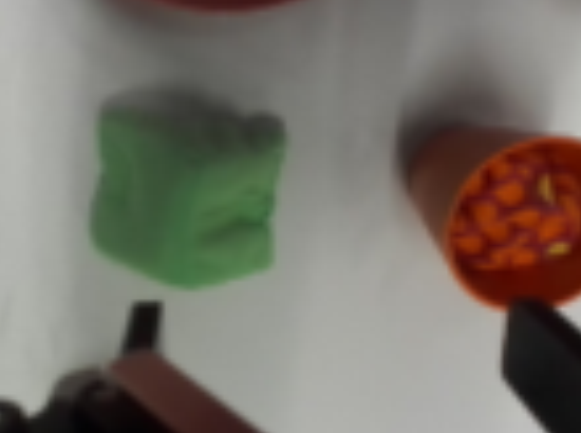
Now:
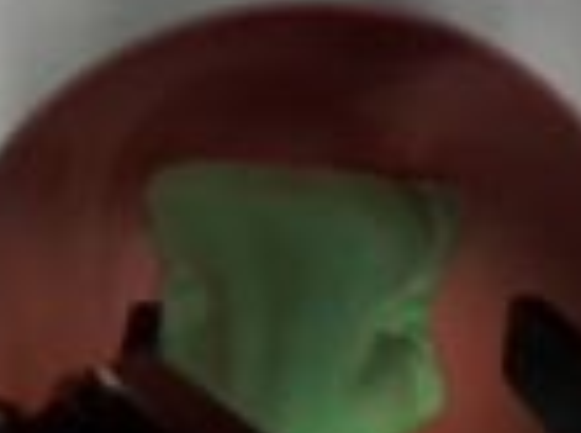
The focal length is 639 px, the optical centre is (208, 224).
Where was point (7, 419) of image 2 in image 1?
on the gripper
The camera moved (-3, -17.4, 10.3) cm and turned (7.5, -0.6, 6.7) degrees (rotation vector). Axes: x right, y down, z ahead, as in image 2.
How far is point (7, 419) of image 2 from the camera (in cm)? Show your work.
Same point in image 1: it moves with the camera, so can't triangulate
Estimated depth ≈ 9.9 cm
